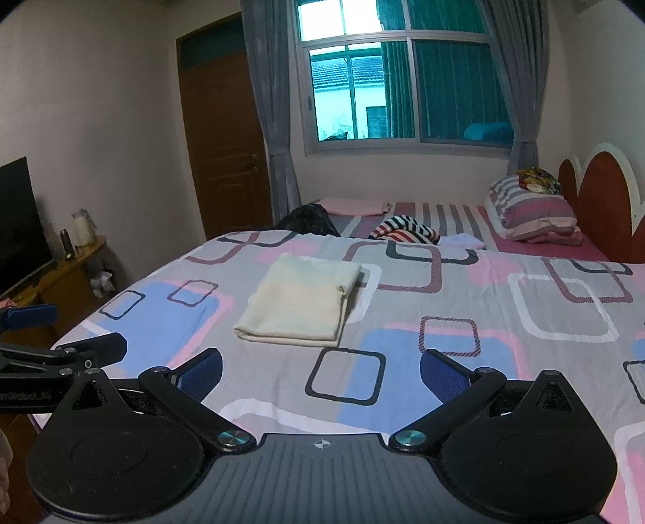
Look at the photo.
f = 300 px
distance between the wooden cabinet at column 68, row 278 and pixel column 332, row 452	83.5 inches
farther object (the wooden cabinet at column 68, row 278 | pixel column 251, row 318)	The wooden cabinet at column 68, row 278
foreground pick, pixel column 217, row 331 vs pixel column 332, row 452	Pixel column 332, row 452
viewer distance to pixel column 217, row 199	104.9 inches
